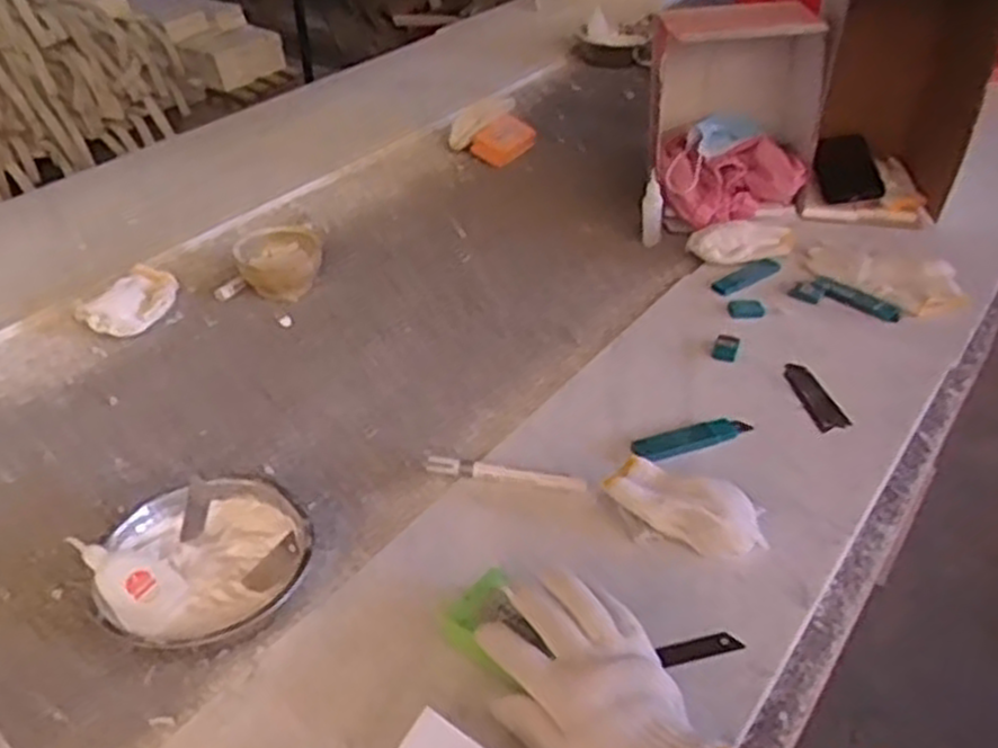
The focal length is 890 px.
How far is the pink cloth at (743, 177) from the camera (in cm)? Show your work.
Edges: (659, 178), (808, 179)
Real size ~ 19.6 cm
Size in the image = sqrt((808 - 659)**2 + (179 - 178)**2) = 149 px
Distance from the camera = focal length * real size / size in the image = 890 * 19.6 / 149 = 117.1 cm
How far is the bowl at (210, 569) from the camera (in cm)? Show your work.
Edges: (94, 577), (304, 576)
Real size ~ 16.2 cm
Size in the image = sqrt((304 - 94)**2 + (577 - 576)**2) = 210 px
Distance from the camera = focal length * real size / size in the image = 890 * 16.2 / 210 = 68.7 cm
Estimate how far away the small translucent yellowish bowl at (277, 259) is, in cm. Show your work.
Edges: (232, 256), (322, 256)
Real size ~ 10.7 cm
Size in the image = 322 - 232 = 90 px
Distance from the camera = focal length * real size / size in the image = 890 * 10.7 / 90 = 105.8 cm
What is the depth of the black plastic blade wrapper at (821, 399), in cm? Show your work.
Edges: (786, 363), (839, 428)
Real size ~ 8.4 cm
Size in the image = sqrt((839 - 786)**2 + (428 - 363)**2) = 84 px
Distance from the camera = focal length * real size / size in the image = 890 * 8.4 / 84 = 89.0 cm
